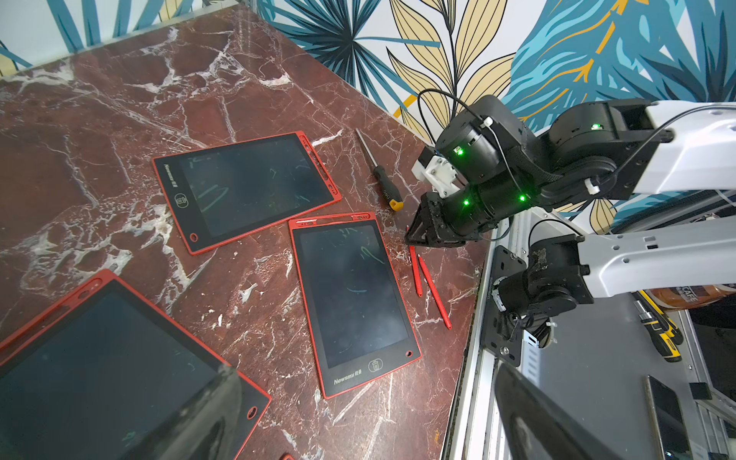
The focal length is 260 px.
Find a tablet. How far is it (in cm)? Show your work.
Location: (239, 187)
Endpoints: (170, 208), (316, 153)
Size in pixels = √((316 - 170)² + (208 - 153)²) = 156 px
True size ≈ 22.5 cm
Depth = focal length · true size / size in pixels = 260 · 22.5 / 156 = 37.5 cm
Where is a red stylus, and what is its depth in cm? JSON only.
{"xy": [435, 294], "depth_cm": 41.5}
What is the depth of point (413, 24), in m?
0.511
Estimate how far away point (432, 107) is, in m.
0.606
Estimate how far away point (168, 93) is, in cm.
39.9
